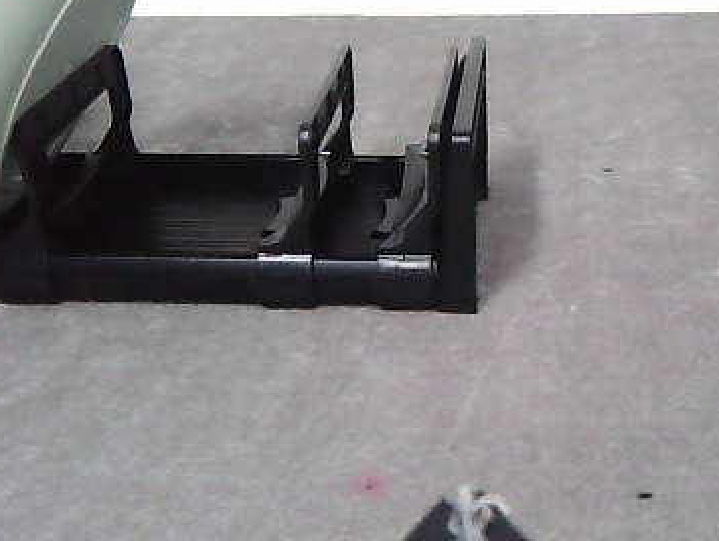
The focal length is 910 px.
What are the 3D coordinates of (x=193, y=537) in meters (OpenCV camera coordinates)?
(-0.051, 0.082, 0.282)

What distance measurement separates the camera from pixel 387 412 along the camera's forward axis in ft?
1.067

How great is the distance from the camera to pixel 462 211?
0.358 m

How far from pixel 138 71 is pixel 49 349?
1.070 ft

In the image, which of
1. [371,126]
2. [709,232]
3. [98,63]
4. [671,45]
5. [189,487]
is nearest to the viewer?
[189,487]

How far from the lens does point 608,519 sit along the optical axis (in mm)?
270

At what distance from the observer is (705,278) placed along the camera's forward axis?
380 millimetres

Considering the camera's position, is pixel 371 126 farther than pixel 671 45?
No

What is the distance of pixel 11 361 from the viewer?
374 millimetres

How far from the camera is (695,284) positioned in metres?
0.377

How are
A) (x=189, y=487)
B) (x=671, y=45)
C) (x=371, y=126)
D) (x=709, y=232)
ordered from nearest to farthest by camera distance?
(x=189, y=487) → (x=709, y=232) → (x=371, y=126) → (x=671, y=45)

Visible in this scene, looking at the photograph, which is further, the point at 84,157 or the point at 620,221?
the point at 84,157

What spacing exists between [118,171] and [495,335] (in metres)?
0.222

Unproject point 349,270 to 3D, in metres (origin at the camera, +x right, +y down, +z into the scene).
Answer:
(-0.004, 0.000, 0.383)

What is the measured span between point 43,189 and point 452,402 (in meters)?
0.196

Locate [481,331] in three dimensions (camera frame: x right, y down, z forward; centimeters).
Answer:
(4.9, 2.4, 36.4)

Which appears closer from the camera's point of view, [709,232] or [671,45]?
[709,232]

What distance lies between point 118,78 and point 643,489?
0.321m

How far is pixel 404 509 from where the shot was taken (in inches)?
11.16

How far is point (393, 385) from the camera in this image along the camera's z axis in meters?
0.338

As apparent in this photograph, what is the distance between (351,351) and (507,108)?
25.9 cm

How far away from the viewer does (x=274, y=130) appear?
0.561 m

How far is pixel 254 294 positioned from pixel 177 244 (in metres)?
0.057
